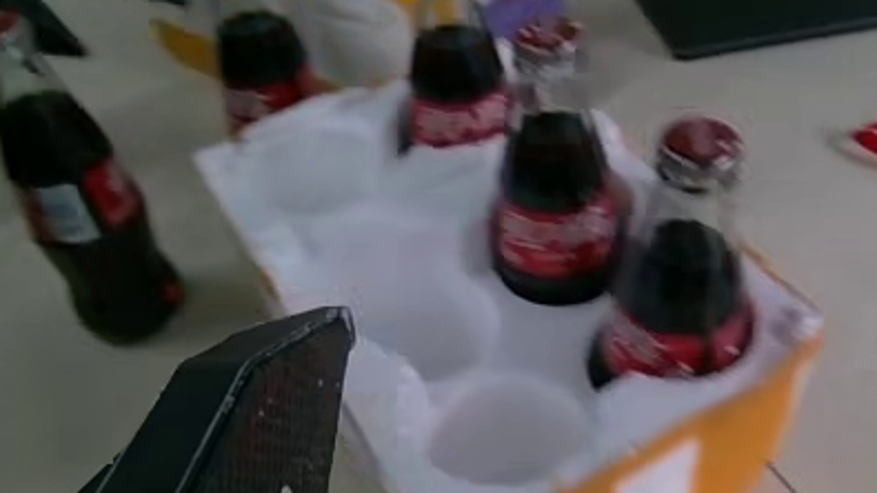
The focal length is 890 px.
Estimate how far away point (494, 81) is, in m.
0.42
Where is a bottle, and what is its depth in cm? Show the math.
Position in the image: (83, 207)
Edges: (18, 200), (112, 147)
Size in the image = √((112 - 18)² + (200 - 147)²) = 108 px
Real size ≈ 4.7 cm
Distance = focal length · real size / size in the image = 890 · 4.7 / 108 = 38.7 cm
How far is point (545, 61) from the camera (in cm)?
31.8
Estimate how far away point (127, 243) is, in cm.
42.2
